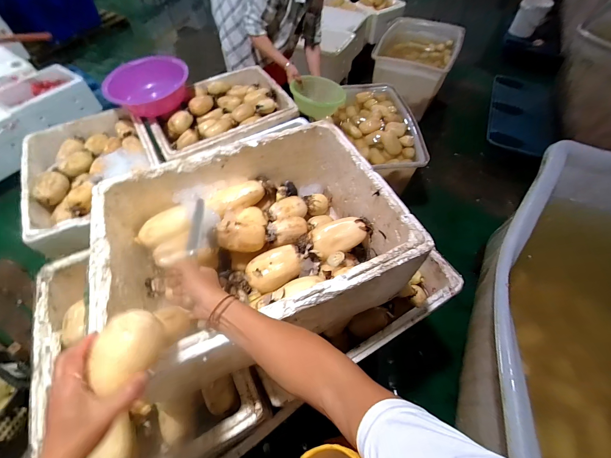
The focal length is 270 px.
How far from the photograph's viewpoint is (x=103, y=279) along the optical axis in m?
0.464

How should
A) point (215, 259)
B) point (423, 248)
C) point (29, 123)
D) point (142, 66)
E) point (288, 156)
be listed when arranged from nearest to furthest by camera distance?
point (423, 248), point (215, 259), point (288, 156), point (142, 66), point (29, 123)

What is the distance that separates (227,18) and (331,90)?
1.816 feet

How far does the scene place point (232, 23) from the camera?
3.901 feet

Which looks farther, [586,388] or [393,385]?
[393,385]

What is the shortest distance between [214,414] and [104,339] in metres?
0.395

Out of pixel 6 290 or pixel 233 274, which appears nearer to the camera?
pixel 233 274

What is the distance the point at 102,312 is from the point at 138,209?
0.949ft

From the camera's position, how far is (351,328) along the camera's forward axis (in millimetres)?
723

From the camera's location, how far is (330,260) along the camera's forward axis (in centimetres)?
65.0

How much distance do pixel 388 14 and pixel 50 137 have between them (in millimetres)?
2086

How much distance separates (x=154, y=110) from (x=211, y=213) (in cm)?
78.9

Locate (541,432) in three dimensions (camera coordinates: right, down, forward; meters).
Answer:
(0.729, 0.627, 0.825)

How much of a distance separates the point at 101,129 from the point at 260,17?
2.670 feet

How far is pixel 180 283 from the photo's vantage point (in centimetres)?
42.4

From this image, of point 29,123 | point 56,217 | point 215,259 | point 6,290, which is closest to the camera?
point 215,259

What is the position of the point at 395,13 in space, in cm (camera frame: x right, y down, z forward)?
(62.3, -149.1, 185.1)

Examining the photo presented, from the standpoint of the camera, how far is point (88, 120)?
112.5 centimetres

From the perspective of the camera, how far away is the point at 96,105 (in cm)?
189.8

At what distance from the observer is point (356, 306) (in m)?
0.591

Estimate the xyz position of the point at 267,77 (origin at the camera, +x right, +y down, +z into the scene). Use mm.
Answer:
(-165, -675, 1195)

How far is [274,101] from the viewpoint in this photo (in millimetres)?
1184

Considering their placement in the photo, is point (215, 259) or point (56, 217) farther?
point (56, 217)
